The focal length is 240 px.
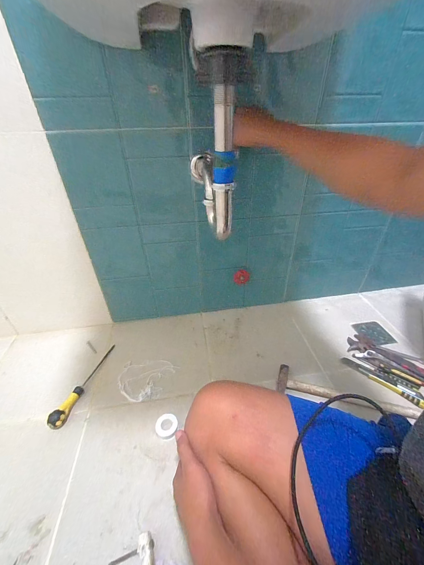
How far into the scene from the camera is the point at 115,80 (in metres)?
0.493

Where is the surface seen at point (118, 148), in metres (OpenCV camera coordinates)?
(-0.214, -0.308, 0.565)

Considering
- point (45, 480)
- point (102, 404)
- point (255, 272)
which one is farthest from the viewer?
point (255, 272)

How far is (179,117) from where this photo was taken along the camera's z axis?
54.2cm

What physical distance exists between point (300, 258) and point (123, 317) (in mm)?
635

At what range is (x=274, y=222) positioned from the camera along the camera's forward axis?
0.740 meters

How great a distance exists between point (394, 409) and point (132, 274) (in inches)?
30.14

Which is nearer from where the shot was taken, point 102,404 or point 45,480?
point 45,480

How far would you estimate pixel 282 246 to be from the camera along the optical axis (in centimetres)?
79.6

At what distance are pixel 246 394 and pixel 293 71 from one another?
67.3cm

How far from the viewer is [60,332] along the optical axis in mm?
838

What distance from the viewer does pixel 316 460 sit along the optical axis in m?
0.361

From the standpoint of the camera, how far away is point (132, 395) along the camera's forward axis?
2.058 feet

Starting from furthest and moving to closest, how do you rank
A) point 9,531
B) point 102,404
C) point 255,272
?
1. point 255,272
2. point 102,404
3. point 9,531

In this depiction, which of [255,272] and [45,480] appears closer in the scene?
[45,480]

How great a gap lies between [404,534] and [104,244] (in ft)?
2.550

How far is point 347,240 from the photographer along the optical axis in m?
0.812

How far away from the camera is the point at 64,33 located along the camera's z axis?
0.434 meters

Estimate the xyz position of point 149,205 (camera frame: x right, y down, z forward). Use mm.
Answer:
(-166, -205, 658)

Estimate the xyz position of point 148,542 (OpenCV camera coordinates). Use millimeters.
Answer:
(-101, 419, 399)

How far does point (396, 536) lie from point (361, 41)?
84.6 cm

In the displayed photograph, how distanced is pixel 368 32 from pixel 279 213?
0.404 m

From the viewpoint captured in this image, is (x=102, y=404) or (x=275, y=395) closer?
(x=275, y=395)
